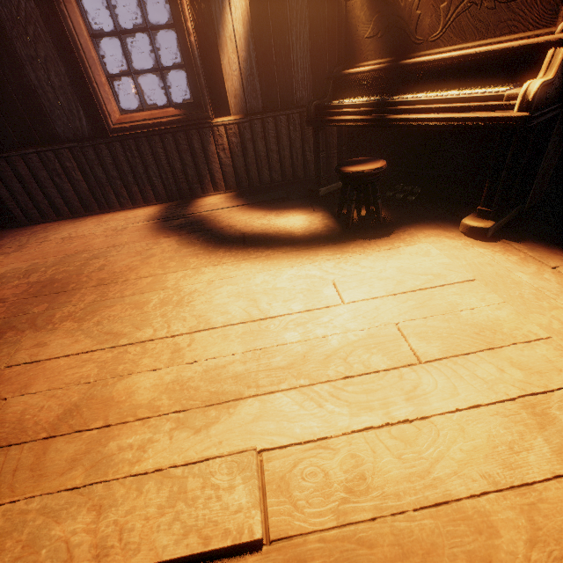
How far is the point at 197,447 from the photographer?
107cm

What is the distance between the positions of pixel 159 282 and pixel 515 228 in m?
2.70

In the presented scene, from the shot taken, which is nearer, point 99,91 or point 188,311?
point 188,311

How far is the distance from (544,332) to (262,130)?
10.9 ft

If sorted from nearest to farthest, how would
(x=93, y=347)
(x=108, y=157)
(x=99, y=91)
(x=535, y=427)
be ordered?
1. (x=535, y=427)
2. (x=93, y=347)
3. (x=99, y=91)
4. (x=108, y=157)

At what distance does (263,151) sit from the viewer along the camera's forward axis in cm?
359

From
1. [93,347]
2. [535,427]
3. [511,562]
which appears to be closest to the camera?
[511,562]

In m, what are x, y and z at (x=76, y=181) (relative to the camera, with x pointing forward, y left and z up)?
(3.47, 2.53, 1.23)

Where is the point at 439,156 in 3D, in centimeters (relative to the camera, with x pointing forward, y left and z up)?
(250, -140, 111)

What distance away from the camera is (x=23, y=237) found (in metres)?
3.30

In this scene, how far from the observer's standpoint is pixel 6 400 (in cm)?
136

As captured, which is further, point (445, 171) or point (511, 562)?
point (445, 171)

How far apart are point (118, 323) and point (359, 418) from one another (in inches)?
59.0

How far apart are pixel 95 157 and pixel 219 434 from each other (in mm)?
3656

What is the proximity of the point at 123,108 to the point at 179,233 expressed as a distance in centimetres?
673

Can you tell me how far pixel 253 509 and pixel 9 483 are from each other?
941 mm

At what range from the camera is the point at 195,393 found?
49.8 inches

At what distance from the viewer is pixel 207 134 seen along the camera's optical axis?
3393 mm

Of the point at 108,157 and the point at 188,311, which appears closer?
the point at 188,311

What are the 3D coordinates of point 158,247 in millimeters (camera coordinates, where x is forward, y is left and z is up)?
(2611, 1138, 314)

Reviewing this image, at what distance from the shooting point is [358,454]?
98 cm

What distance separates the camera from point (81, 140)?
10.7 ft

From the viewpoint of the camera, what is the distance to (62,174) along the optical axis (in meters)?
3.41
